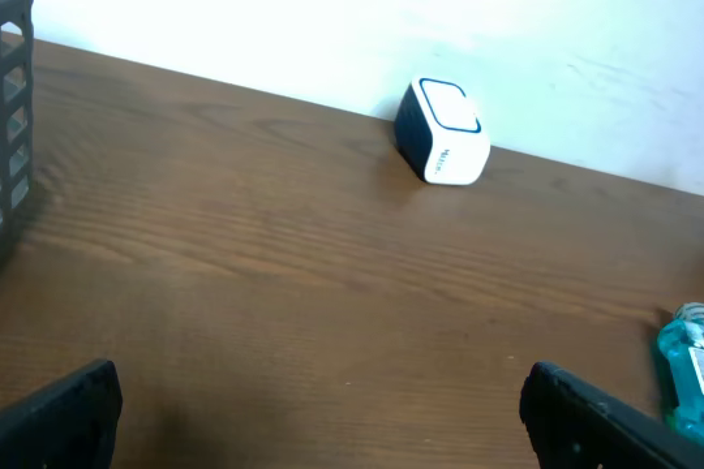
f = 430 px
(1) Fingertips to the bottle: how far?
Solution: 40.8 cm.
